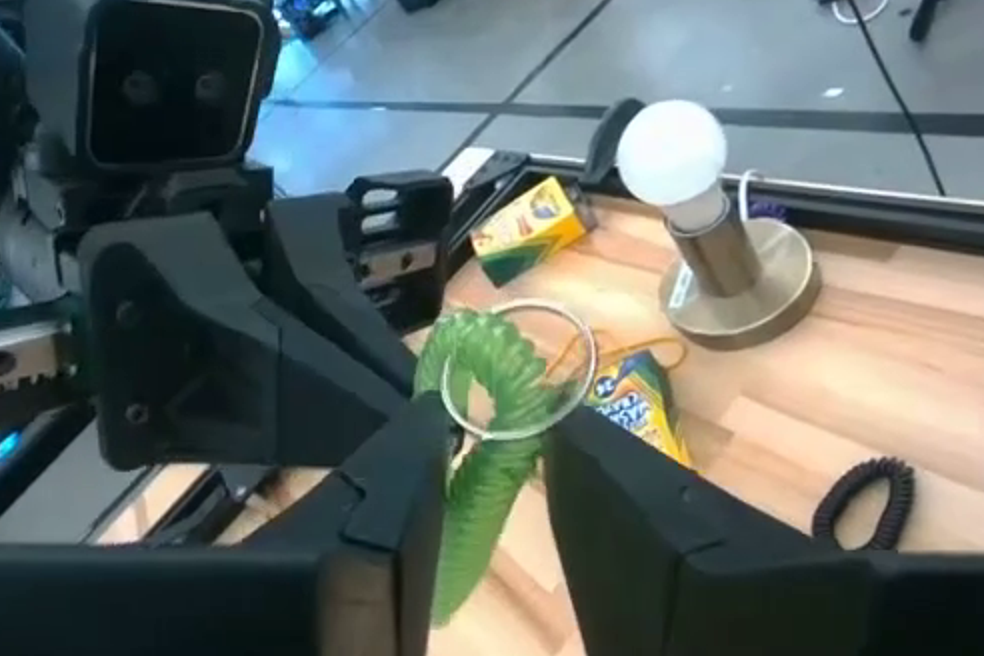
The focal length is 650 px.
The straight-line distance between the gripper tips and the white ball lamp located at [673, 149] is 11.2 inches.
